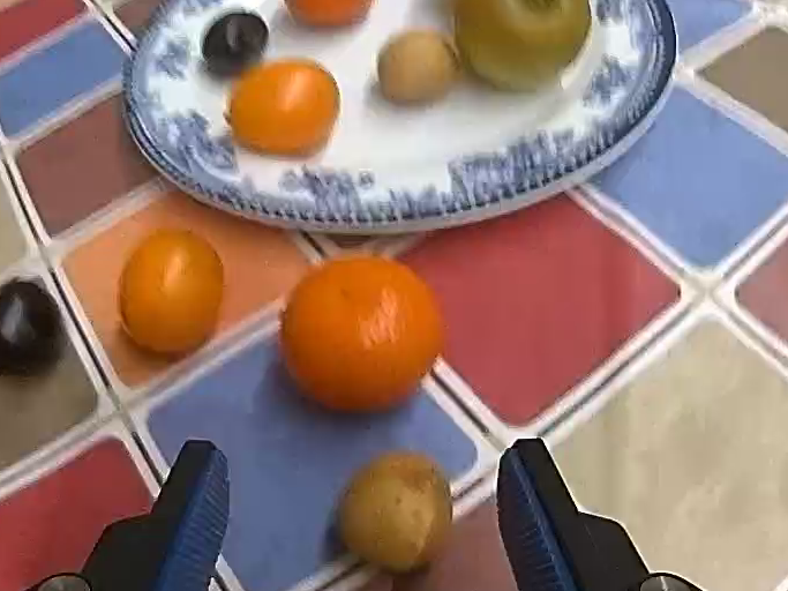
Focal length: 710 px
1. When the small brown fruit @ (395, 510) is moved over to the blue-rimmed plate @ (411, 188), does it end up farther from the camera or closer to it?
Farther.
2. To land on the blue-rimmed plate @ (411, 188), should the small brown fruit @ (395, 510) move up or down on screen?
Up.
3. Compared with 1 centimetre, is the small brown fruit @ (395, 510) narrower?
Nope.
